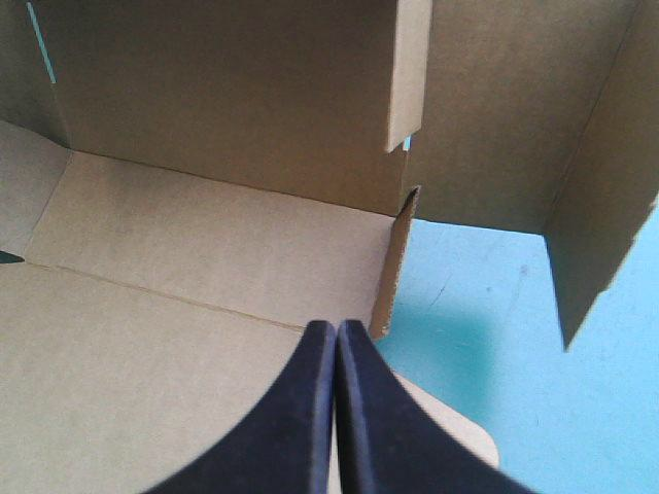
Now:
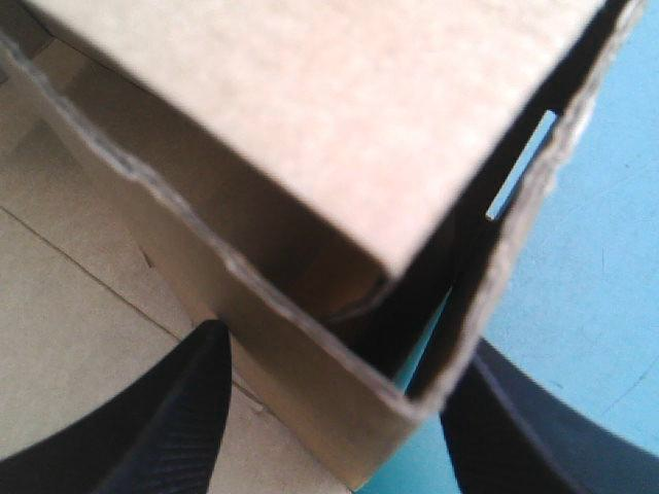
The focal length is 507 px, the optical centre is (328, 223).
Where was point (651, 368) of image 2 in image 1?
[447, 283]
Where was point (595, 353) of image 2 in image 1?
[417, 282]
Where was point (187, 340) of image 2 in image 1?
on the gripper
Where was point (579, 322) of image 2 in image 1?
[405, 269]
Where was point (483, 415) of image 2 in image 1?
on the gripper
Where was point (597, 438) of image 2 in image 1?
on the gripper
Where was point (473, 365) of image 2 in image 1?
on the gripper
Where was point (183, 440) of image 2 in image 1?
on the gripper
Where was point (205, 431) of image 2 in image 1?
on the gripper
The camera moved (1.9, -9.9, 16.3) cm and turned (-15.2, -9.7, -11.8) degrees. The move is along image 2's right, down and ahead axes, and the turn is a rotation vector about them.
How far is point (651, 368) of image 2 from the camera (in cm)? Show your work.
In image 1: (447, 283)
Lens distortion: small
Without the rotation = (447, 283) rotated by (15.2, 9.7, 11.8) degrees = (540, 182)
Shift in y = 182 - 368 = -186 px
Pixels from centre = 182 - 223 = -41 px
Depth = (focal length × move down - pixels from centre × move ahead) / shift = (507 × (-9.9) - (-41) × 16.3) / (-186) = (-5019.3 - (-668.3)) / (-186) = -4351 / (-186) = 23.4 cm
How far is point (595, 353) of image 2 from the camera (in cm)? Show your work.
In image 1: (417, 282)
Lens distortion: small
Without the rotation = (417, 282) rotated by (15.2, 9.7, 11.8) degrees = (508, 174)
Shift in y = 174 - 353 = -179 px
Pixels from centre = 174 - 223 = -49 px
Depth = (focal length × move down - pixels from centre × move ahead) / shift = (507 × (-9.9) - (-49) × 16.3) / (-179) = (-5019.3 - (-798.7)) / (-179) = -4220.6 / (-179) = 23.6 cm
